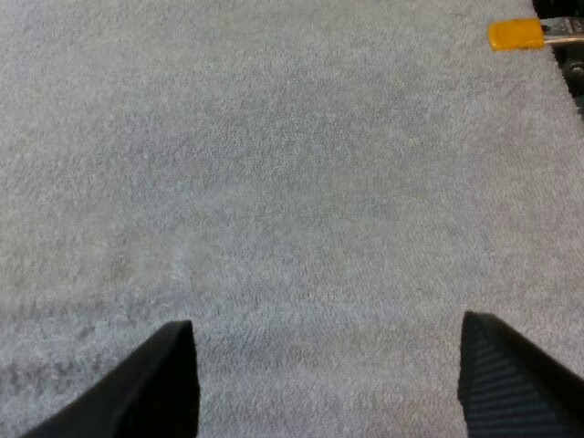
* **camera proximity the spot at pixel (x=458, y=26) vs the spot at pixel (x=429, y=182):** The spot at pixel (x=429, y=182)
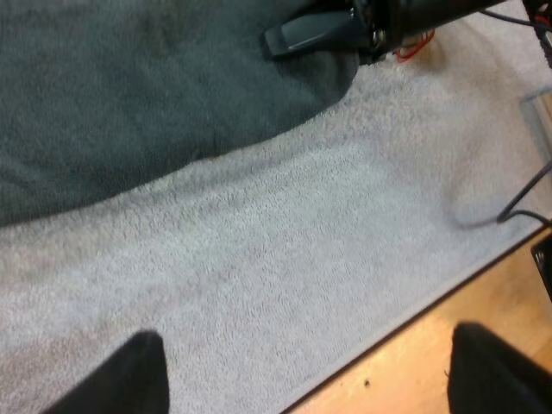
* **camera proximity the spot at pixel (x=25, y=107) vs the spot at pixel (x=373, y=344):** The spot at pixel (x=25, y=107)
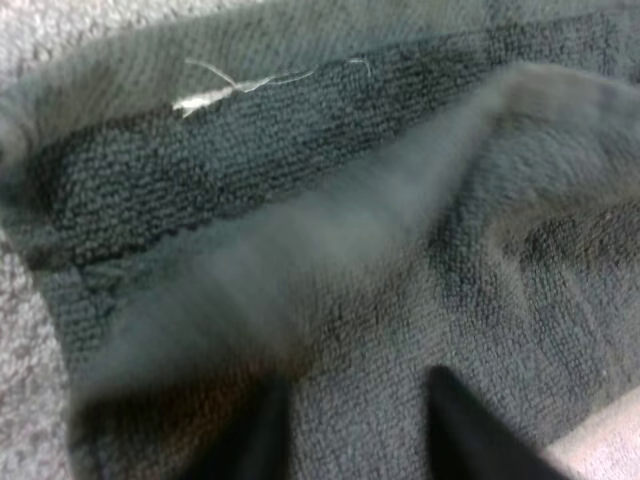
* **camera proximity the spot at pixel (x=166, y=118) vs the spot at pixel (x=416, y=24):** The spot at pixel (x=166, y=118)
